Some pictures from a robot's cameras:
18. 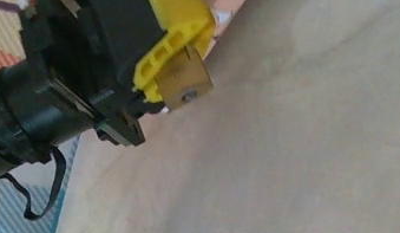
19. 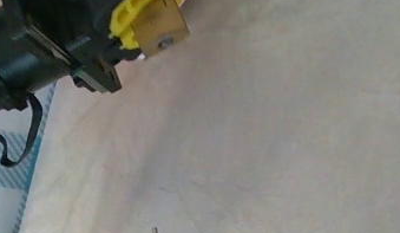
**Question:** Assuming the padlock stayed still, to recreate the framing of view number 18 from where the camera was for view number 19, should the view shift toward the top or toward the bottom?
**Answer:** toward the top

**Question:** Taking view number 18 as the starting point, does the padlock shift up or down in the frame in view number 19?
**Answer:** up

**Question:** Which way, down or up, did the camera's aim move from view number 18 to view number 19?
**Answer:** down

